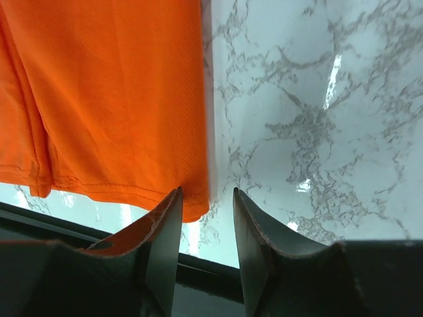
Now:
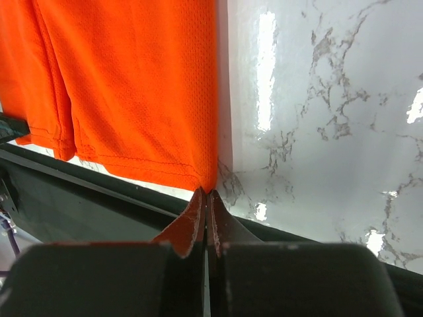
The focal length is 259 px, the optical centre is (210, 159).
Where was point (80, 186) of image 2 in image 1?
[25, 225]
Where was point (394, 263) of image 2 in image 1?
hidden
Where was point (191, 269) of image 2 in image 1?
on the gripper
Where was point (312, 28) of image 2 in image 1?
[228, 144]
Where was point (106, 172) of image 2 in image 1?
[59, 216]
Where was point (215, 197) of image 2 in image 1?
on the gripper
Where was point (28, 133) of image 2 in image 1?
out of view
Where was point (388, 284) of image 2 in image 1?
on the gripper
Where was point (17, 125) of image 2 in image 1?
out of view
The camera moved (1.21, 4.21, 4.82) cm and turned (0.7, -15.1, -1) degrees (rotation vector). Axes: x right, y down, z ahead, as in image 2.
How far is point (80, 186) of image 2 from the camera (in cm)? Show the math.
In image 1: (25, 225)
Lens distortion: small
With the camera's turn undone = (25, 225) rotated by (-0.7, 15.1, 1) degrees = (112, 217)
Disparity in x = 112 − 80 = 32 px
Pixels from centre = 112 − 210 = -98 px
Depth = (focal length × move right − pixels from centre × move ahead) ÷ disparity = (259 × 1.21 − (-98) × 4.82) ÷ 32 = (313.39 − (-472.36)) ÷ 32 = 785.75 ÷ 32 = 24.6 cm
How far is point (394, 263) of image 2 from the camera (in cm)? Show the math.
In image 1: hidden, so can't triangulate
Estimated depth ≈ 11.4 cm
